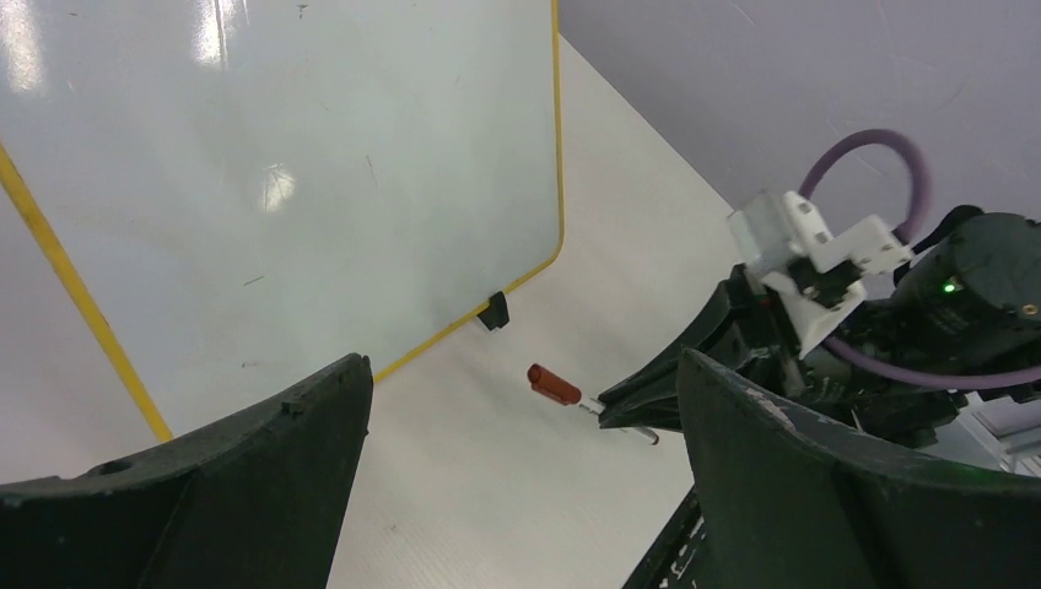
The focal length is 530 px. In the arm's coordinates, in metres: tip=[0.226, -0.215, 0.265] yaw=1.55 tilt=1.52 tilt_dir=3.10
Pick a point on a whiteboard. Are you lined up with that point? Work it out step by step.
Whiteboard: pixel (284, 156)
Spot straight below the gripper: (374, 541)
Error right in the image ≈ -0.096 m
Error up in the image ≈ 0.146 m
Image right, in the arm's axes = (cos(yaw), sin(yaw)) = (cos(1.55), sin(1.55)) = (0.021, 1.000)
Image up, in the arm's axes = (-sin(yaw), cos(yaw)) = (-1.000, 0.021)
Move = error right × image right + error up × image up = -0.096 × (0.021, 1.000) + 0.146 × (-1.000, 0.021) = (-0.148, -0.093) m
New position = tip + move = (0.226, -0.215) + (-0.148, -0.093) = (0.078, -0.308) m
Distance to move = √((-0.148)² + (-0.093)²) = 0.175 m
Lined up (within 0.02 m)? 0.175 ≥ 0.02, so no
